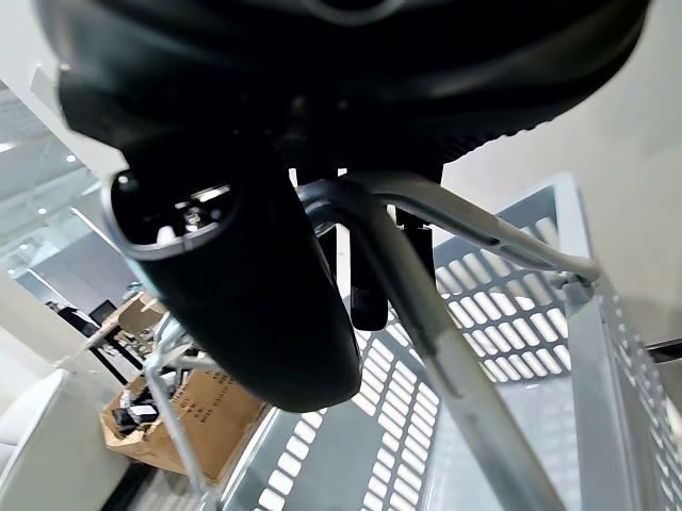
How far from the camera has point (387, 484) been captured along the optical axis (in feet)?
1.06

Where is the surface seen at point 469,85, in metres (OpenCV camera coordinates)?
(0.024, -0.033, 0.059)

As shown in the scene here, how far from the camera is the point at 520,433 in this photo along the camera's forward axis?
97mm

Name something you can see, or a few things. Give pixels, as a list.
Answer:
- handle [427, 309]

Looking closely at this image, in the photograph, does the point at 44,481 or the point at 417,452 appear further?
the point at 44,481

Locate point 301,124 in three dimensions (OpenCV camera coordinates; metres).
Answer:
(-0.008, -0.027, 0.062)

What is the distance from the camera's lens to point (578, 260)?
0.531 ft

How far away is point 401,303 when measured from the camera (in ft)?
0.27

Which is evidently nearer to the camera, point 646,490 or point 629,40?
point 629,40

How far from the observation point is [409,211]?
0.09 metres

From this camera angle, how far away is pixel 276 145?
2.62 inches

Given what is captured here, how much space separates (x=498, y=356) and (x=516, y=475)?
286 mm

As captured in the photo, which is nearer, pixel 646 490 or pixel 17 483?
pixel 646 490

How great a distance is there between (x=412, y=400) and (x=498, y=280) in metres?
0.18

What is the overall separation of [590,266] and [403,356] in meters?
0.27

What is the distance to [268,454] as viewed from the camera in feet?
0.88

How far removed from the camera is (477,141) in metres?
0.07
